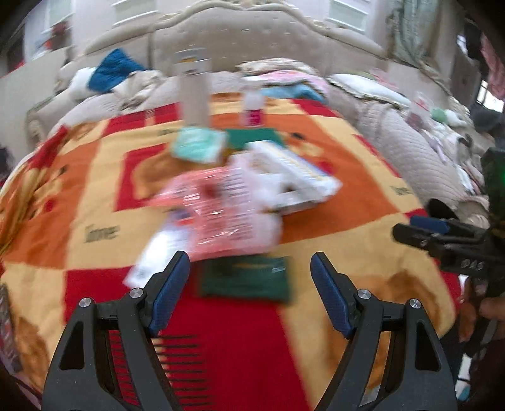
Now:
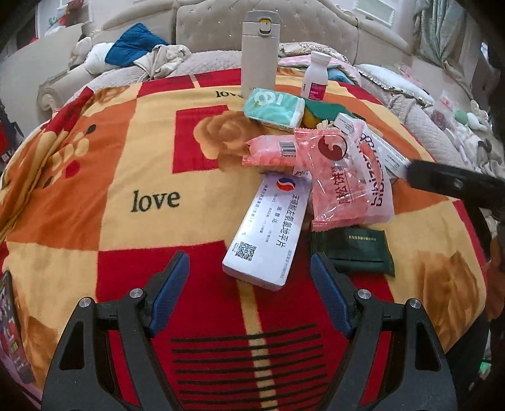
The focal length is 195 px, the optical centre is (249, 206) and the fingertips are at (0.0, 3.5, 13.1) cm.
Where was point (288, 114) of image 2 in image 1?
[205, 151]
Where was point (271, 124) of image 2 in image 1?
[192, 161]
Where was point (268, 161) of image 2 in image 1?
[166, 203]
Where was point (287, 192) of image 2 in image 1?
[185, 226]
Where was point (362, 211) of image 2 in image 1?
[229, 245]
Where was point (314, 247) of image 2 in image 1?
[198, 274]
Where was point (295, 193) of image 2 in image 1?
[192, 227]
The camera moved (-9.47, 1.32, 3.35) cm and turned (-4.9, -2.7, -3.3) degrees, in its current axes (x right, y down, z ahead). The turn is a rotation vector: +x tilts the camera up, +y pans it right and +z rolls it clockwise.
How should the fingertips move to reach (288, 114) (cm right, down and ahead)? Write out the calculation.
In image 1: (205, 151)
Lens distortion: too large to triangulate
Estimated depth ~ 23.7 cm
Right of the camera ~ 5.1 cm
Down from the camera ~ -12.3 cm
Offset = (right, down, depth) - fingertips = (5.1, -12.3, 23.7) - (0.0, 3.5, 13.1) = (5.1, -15.8, 10.6) cm
Between the fingers? no
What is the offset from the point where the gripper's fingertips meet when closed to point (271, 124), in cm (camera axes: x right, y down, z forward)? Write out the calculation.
In image 1: (192, 161)
Lens distortion: small
Corrected for the turn = (192, 161) rotated by (4.9, 2.7, 3.3) degrees = (204, 141)
Parallax in x = 204 - 271 = -67 px
Pixels from centre = 204 - 249 = -45 px
Depth = (focal length * move right - pixels from centre * move ahead) / parallax = (195 * (-9.47) - (-45) * 3.35) / (-67) = (-1846.65 - (-150.75)) / (-67) = -1695.9 / (-67) = 25.3 cm
Right of the camera ~ 3.0 cm
Down from the camera ~ -11.4 cm
Offset = (right, down, depth) - fingertips = (3.0, -11.4, 25.3) - (0.0, 3.5, 13.1) = (3.0, -14.9, 12.2) cm
Between the fingers? no
